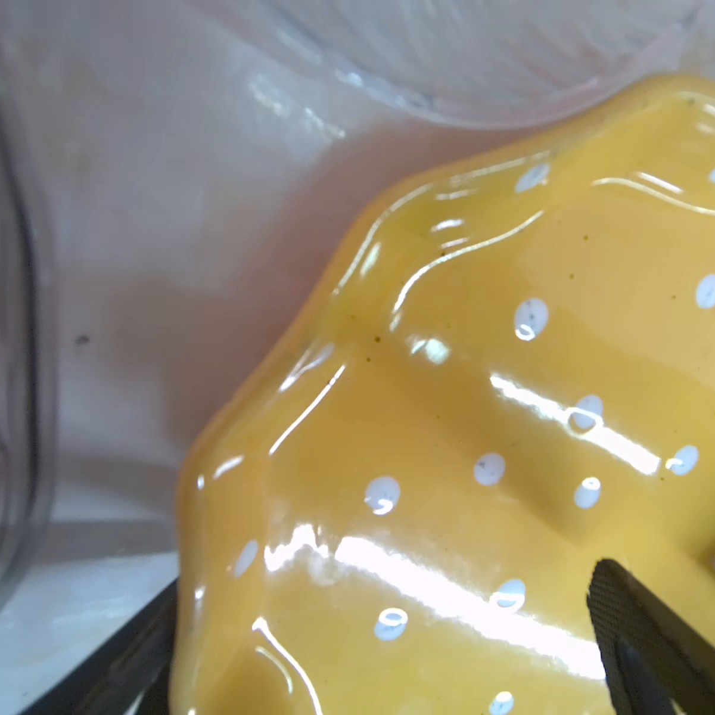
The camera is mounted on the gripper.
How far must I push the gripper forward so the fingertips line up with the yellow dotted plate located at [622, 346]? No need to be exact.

0.03 m

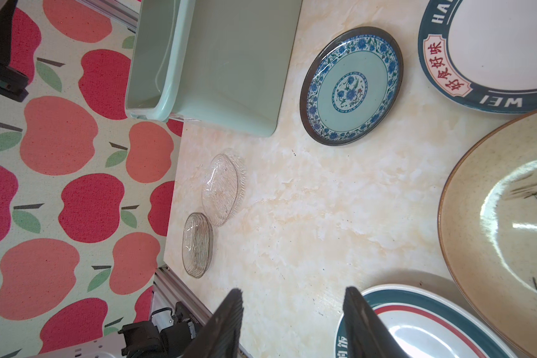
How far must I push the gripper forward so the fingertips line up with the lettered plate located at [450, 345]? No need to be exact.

0.05 m

